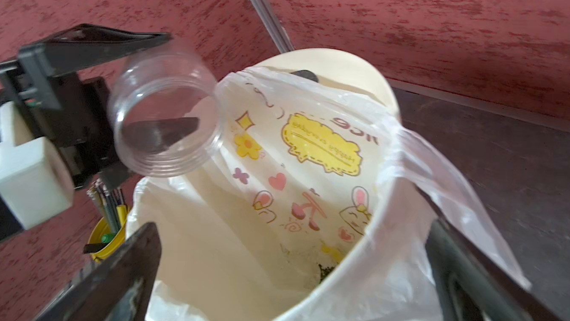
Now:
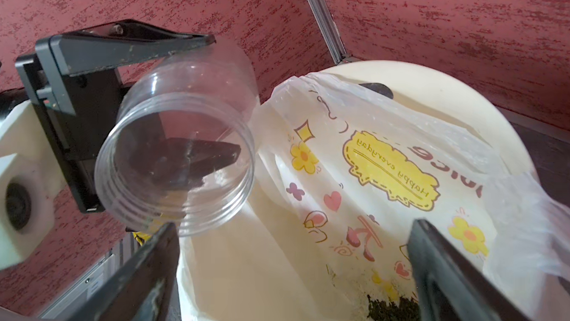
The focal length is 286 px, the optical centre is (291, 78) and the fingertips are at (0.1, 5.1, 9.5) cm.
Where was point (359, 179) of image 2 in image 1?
[298, 157]
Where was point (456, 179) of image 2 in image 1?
[371, 141]
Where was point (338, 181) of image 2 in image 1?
[280, 162]
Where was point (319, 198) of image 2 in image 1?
[265, 180]
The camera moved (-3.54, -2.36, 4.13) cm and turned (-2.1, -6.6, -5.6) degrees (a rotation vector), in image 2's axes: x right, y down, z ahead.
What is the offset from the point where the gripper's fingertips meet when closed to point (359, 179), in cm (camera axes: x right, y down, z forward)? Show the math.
Match in image 1: (298, 157)
Lens distortion: small
Corrected for the turn = (298, 157) rotated by (2.1, 6.6, 5.6) degrees = (324, 148)
Shift in x = 324 - 359 = -35 px
Pixels from centre = 324 - 291 = 33 px
Depth = (focal length * move right - pixels from centre * move ahead) / shift = (286 * (-3.54) - 33 * 4.13) / (-35) = (-1012.44 - 136.29) / (-35) = -1148.73 / (-35) = 32.8 cm
Right of the camera ≈ 7.9 cm
Down from the camera ≈ 10.8 cm
Offset = (right, down, depth) - fingertips = (7.9, 10.8, 32.8) - (0.1, 5.1, 9.5) = (7.8, 5.7, 23.3) cm
Would closing now pinch that exact spot? no
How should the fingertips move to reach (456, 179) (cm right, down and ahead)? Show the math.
Match in image 1: (371, 141)
Lens distortion: small
Corrected for the turn = (371, 141) rotated by (2.1, 6.6, 5.6) degrees = (401, 142)
Shift in x = 401 - 456 = -55 px
Pixels from centre = 401 - 291 = 110 px
Depth = (focal length * move right - pixels from centre * move ahead) / shift = (286 * (-3.54) - 110 * 4.13) / (-55) = (-1012.44 - 454.3) / (-55) = -1466.74 / (-55) = 26.7 cm
Right of the camera ≈ 15.5 cm
Down from the camera ≈ 8.9 cm
Offset = (right, down, depth) - fingertips = (15.5, 8.9, 26.7) - (0.1, 5.1, 9.5) = (15.4, 3.8, 17.2) cm
Would closing now pinch that exact spot? no
